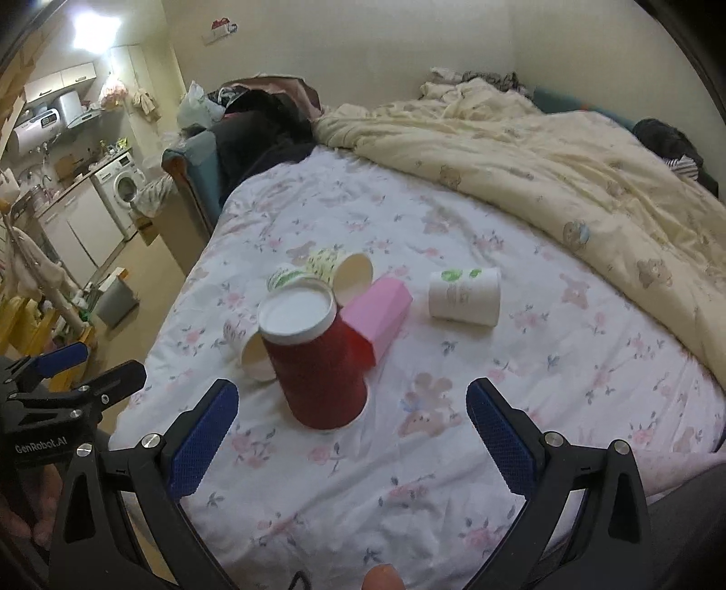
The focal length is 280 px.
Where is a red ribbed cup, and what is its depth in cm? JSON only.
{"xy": [303, 330], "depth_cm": 18.3}
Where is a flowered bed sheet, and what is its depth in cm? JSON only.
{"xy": [407, 488], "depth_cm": 18.5}
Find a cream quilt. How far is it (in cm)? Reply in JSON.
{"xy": [573, 174], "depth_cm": 42.4}
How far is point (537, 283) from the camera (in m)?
0.323
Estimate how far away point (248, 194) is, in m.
0.641
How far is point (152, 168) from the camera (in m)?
0.757
